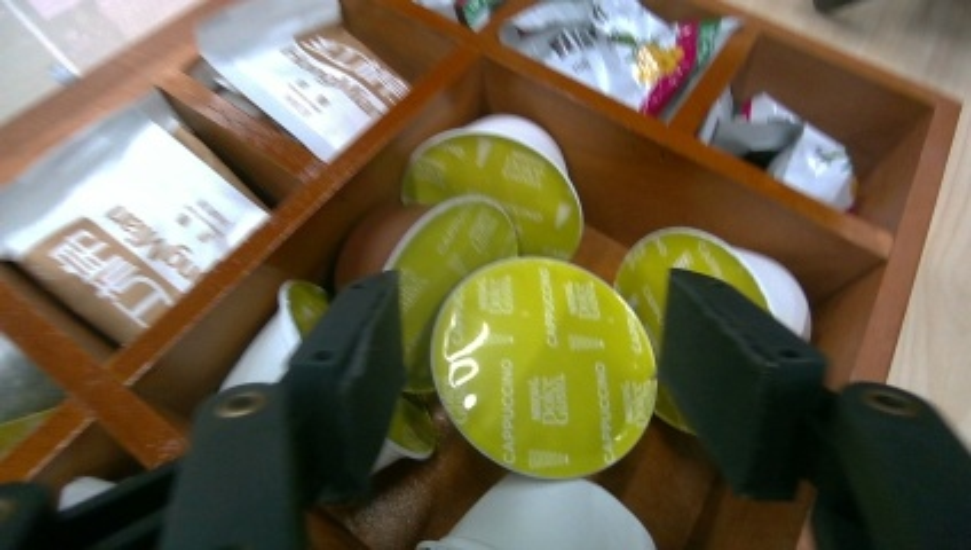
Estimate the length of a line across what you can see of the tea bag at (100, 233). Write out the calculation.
True size ≈ 4.6 cm
Edges: (45, 285), (190, 152)
Size in pixels = √((190 - 45)² + (285 - 152)²) = 197 px
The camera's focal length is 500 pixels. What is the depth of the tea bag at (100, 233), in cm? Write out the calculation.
Depth = focal length × true size / size in pixels = 500 × 4.6 / 197 = 11.7 cm
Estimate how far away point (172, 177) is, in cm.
13.1
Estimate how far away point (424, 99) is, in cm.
13.5
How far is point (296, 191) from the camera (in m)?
0.118
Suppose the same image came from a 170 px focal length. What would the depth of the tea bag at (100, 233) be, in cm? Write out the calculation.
Depth = focal length × true size / size in pixels = 170 × 4.6 / 197 = 4.0 cm
